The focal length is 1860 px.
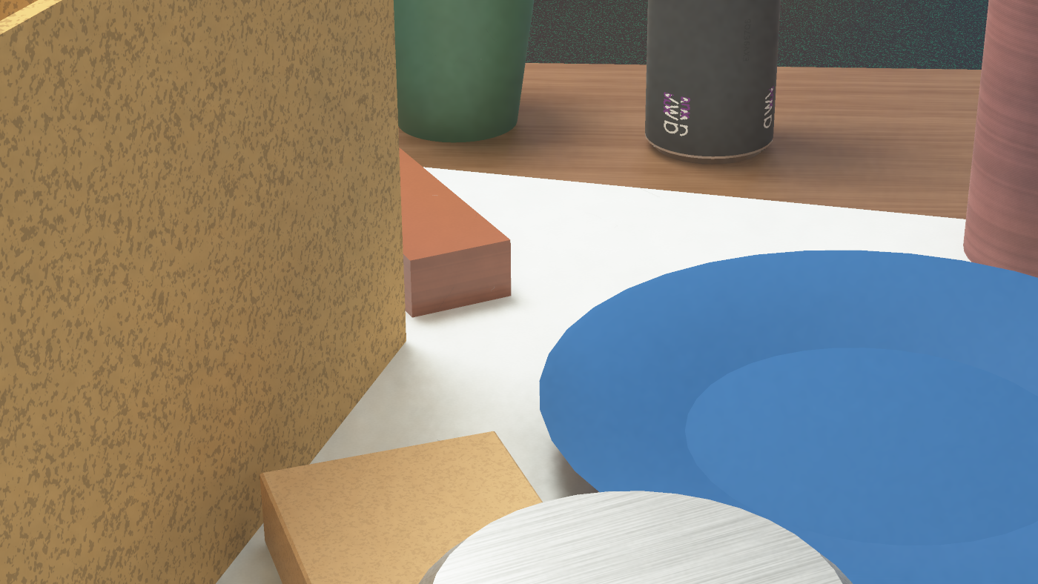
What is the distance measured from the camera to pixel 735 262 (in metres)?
0.622

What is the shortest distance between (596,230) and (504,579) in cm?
40.3

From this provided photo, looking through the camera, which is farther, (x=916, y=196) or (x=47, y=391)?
(x=916, y=196)

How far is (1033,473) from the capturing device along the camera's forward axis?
1.731 ft

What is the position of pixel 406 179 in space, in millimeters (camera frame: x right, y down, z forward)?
(-41, -41, 684)

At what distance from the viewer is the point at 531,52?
127.77 inches

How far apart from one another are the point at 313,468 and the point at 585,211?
0.240 m

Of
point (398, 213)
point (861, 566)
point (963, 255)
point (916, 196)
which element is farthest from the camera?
point (916, 196)

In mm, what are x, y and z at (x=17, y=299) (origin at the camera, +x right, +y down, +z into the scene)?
(-101, 1, 377)

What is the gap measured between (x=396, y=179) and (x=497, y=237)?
6.2 centimetres

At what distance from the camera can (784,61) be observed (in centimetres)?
319.5

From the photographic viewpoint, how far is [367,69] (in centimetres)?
54.9

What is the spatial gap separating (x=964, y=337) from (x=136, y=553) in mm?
283

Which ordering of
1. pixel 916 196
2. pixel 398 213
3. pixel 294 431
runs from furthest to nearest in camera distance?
pixel 916 196 → pixel 398 213 → pixel 294 431

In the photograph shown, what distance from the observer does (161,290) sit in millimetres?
438

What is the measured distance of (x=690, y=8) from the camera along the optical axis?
727 mm

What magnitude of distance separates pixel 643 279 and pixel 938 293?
104 millimetres

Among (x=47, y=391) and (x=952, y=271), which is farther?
(x=952, y=271)

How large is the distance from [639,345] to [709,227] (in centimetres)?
12.6

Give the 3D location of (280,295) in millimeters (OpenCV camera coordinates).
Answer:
(-65, 1, 507)

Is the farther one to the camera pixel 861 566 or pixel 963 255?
pixel 963 255

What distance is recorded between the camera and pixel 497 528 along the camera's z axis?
0.311 metres

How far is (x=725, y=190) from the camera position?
73.2 cm
